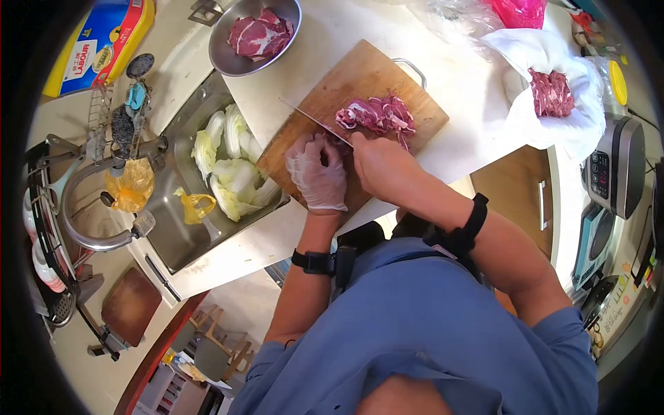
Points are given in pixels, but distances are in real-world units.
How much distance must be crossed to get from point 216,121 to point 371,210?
1.524 feet

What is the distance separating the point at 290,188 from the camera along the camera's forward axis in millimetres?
408

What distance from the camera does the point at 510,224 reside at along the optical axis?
21.6cm

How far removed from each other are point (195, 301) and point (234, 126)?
2.419 ft

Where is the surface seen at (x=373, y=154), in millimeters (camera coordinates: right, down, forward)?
(38, -73, 270)

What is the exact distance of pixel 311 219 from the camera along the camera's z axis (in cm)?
35.6

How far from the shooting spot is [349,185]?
1.293 feet

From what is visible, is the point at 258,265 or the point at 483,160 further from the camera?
the point at 258,265

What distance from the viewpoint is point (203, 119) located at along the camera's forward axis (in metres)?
0.46

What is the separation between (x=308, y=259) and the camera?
0.34 metres

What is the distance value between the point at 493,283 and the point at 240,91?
558 millimetres

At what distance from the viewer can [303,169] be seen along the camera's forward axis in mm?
324

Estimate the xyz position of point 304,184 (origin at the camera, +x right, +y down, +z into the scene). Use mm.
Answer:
(-65, -41, 335)

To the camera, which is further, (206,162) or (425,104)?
(206,162)

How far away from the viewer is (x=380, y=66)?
12.14 inches

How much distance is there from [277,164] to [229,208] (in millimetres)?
267

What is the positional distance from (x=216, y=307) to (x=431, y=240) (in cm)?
238.9

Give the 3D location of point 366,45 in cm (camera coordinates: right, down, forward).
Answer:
(3.9, -29.2, 29.4)

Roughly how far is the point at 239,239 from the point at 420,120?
0.49 metres

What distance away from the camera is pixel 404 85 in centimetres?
31.9
